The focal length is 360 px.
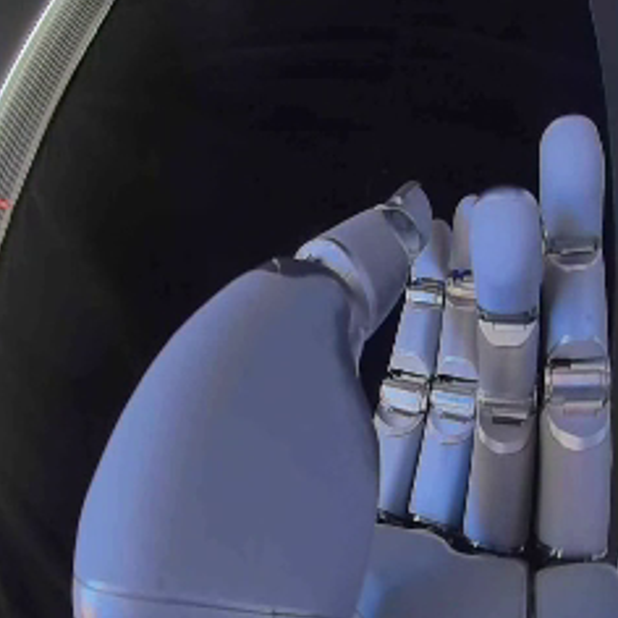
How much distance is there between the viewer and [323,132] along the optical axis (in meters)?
0.704

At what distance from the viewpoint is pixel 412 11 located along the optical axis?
2.307ft

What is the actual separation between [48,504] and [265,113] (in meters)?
1.000

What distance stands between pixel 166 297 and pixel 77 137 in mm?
735

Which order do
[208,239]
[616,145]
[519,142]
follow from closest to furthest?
[616,145]
[519,142]
[208,239]

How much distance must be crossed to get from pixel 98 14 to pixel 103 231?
100.5 cm

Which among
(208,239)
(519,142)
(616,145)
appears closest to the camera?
(616,145)

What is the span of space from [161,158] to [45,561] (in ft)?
3.143

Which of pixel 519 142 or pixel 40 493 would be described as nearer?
pixel 519 142

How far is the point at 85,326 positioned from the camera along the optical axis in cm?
83.3

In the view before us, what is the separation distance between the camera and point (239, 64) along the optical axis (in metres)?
0.840

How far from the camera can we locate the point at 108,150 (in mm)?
955

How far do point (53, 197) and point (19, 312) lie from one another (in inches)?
12.78

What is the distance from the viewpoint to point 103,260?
33.67 inches

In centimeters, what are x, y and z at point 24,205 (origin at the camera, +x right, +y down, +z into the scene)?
(-107.7, -31.2, 109.2)

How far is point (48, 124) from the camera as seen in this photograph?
116.8 cm

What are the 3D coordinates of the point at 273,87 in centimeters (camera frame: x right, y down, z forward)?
(-8.8, -41.6, 78.0)

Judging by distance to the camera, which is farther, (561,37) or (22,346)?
(22,346)

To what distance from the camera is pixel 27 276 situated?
98.7 centimetres

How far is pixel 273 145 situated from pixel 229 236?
0.186 m

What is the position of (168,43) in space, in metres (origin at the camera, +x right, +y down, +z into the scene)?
(-0.458, -0.678, 0.982)

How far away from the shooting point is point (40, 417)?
843mm

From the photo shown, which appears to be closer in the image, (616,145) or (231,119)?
(616,145)
